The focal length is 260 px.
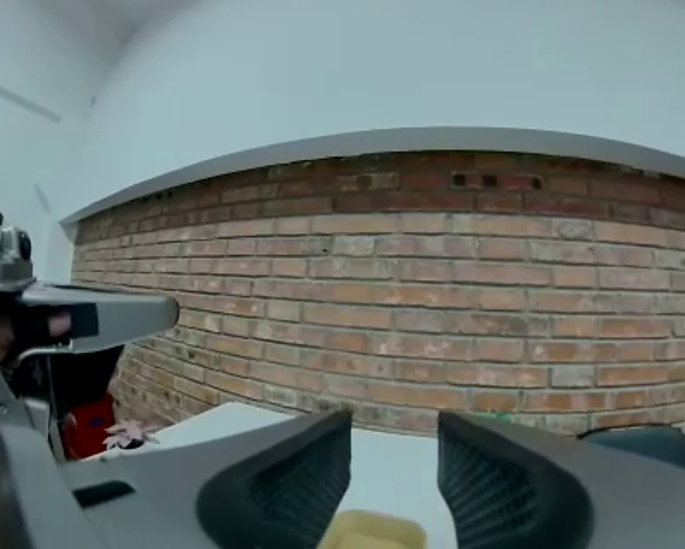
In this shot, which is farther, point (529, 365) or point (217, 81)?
point (217, 81)

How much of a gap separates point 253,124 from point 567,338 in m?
0.923

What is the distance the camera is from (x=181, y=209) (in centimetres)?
91.4

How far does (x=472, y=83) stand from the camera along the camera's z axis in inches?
17.51

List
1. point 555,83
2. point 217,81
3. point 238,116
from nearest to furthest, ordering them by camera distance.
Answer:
point 555,83
point 238,116
point 217,81

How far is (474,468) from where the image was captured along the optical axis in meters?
0.075

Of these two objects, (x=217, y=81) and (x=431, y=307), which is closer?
(x=431, y=307)

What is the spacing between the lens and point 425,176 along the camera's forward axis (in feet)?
1.945

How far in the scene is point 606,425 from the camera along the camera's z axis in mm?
350

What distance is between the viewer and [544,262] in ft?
1.530

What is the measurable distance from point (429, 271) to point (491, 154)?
0.335 m

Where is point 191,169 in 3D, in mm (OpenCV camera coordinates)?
(-471, -320, 747)

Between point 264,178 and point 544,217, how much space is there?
77.5 cm

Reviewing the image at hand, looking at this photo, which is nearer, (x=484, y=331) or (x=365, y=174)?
(x=484, y=331)

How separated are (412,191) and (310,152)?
0.891ft

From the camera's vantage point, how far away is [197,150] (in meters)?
0.712

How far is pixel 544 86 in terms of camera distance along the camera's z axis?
1.264 ft

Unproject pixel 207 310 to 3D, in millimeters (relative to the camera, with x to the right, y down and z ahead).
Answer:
(-428, 109, 795)

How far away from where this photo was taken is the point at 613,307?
15.31 inches

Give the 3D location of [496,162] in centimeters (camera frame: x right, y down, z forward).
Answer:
(36.2, -27.9, 53.1)

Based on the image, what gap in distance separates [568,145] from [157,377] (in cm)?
143.6

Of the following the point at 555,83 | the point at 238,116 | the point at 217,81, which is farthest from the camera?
the point at 217,81

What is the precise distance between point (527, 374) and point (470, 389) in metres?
0.133
